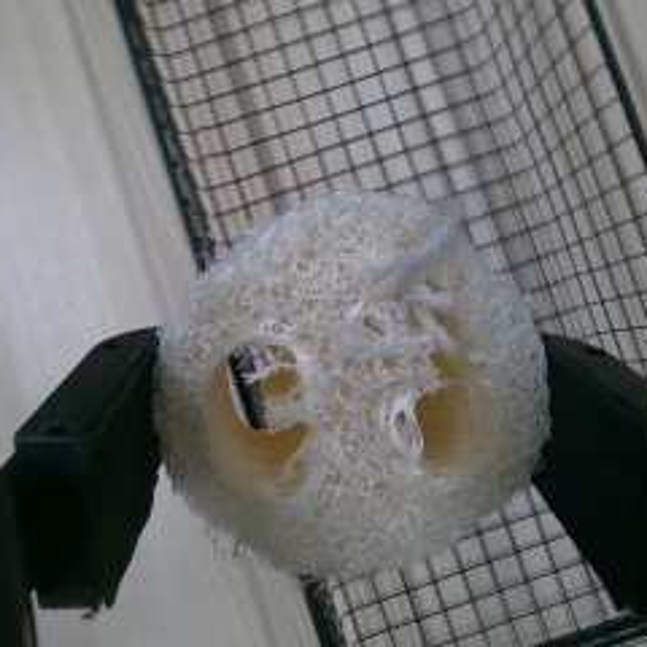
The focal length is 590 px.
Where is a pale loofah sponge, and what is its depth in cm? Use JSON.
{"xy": [392, 338], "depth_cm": 8.1}
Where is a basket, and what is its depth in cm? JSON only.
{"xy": [435, 101], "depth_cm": 26.4}
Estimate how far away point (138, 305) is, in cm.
26.2
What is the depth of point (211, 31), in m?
0.267
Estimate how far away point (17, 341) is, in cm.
26.2
